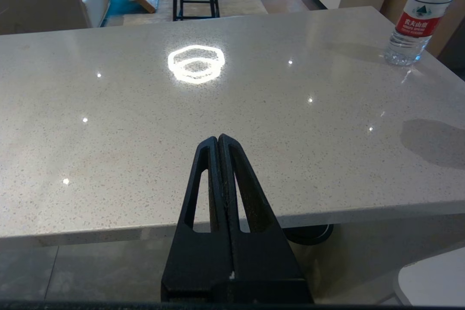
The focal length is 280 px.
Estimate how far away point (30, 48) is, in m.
0.67
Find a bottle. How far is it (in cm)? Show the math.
Pixel: (413, 39)
Endpoints: (399, 19), (431, 37)
Apparent size = √((431 − 399)² + (37 − 19)²) = 37 px
Real size ≈ 6.5 cm
Depth = focal length × real size / apparent size = 280 × 6.5 / 37 = 49.2 cm
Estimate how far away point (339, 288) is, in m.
0.94
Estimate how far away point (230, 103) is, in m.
0.49
